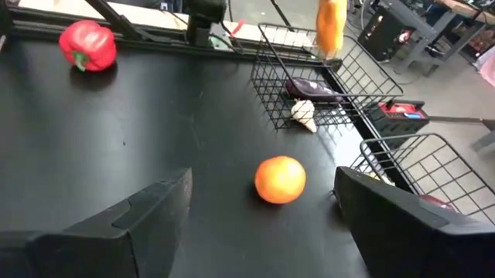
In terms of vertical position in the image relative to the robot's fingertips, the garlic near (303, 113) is further up.
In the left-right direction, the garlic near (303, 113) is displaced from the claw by 4.3 inches to the right.
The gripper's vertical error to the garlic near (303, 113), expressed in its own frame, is 3.3 inches down.
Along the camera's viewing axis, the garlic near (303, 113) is 20.8 inches out.
